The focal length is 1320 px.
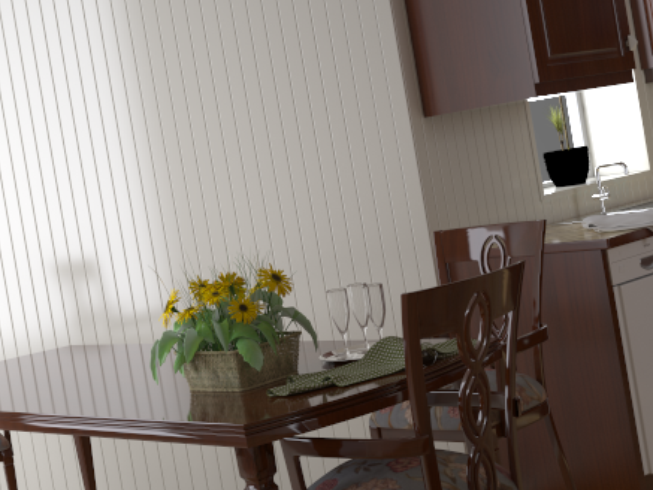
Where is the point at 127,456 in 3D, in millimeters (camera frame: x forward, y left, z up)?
(4643, 701, -746)

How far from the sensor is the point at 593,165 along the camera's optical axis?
18.0ft

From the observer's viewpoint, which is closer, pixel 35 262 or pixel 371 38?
pixel 371 38

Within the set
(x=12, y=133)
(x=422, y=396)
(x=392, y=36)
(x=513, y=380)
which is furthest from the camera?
(x=12, y=133)

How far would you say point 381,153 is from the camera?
4.36m

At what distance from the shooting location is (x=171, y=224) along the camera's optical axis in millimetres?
4527

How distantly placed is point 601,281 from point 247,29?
1.41 m

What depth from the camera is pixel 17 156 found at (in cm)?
461

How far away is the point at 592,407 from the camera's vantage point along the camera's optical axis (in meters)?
4.12

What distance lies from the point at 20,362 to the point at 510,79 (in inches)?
67.6

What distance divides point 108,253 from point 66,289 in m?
0.21

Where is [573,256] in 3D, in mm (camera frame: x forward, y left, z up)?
(4072, -729, -31)

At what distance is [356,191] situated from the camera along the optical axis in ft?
14.4

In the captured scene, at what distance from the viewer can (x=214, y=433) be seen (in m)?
2.35

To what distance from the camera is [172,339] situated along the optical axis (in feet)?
8.72

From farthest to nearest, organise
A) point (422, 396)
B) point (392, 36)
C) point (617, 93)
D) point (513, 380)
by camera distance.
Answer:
1. point (617, 93)
2. point (392, 36)
3. point (513, 380)
4. point (422, 396)

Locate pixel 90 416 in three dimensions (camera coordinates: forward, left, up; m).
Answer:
(2.61, 0.47, -0.34)

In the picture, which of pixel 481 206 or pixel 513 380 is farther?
pixel 481 206

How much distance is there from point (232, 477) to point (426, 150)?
130 cm

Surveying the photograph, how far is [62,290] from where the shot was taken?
4.63 meters

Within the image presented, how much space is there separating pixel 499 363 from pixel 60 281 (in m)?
2.00

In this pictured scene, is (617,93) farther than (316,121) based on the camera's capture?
Yes

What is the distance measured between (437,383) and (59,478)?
249 centimetres
